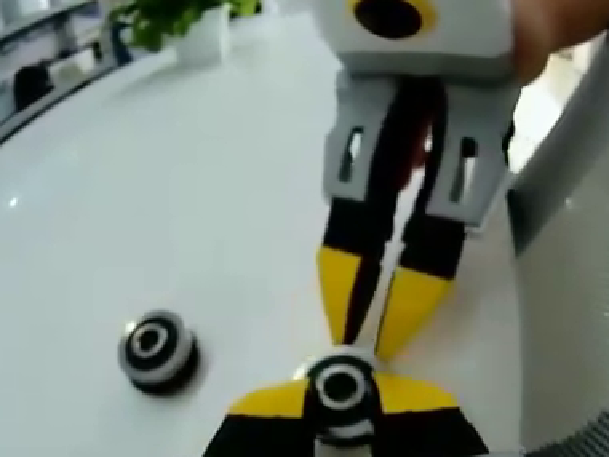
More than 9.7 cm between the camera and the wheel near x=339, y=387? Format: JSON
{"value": true}

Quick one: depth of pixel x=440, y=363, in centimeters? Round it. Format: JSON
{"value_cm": 14}

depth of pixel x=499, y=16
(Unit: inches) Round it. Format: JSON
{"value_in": 3}

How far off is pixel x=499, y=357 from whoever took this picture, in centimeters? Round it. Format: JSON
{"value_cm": 13}

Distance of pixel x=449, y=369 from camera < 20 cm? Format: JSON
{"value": true}

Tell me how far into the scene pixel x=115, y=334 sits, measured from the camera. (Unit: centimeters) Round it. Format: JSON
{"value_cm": 18}

